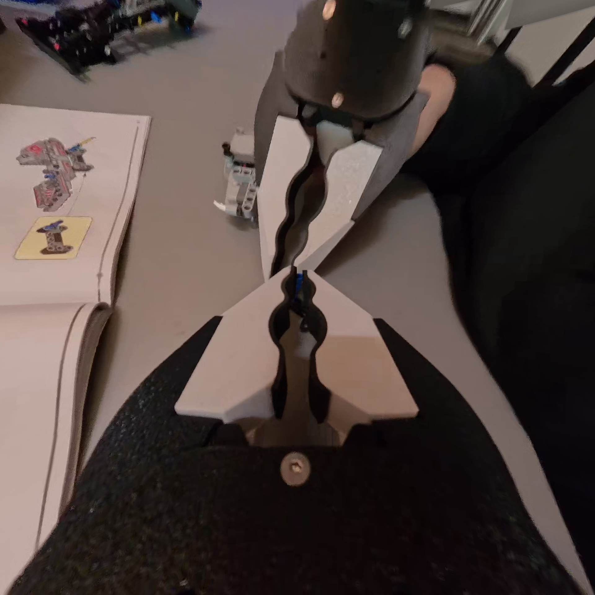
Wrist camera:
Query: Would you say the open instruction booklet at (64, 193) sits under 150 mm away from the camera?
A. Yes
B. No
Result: B
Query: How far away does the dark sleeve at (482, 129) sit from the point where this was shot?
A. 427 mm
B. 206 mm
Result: B
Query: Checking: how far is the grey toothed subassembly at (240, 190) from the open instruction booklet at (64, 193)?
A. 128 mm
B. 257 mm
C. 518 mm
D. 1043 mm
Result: A
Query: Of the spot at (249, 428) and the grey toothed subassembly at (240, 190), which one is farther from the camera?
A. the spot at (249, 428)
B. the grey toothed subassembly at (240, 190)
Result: B
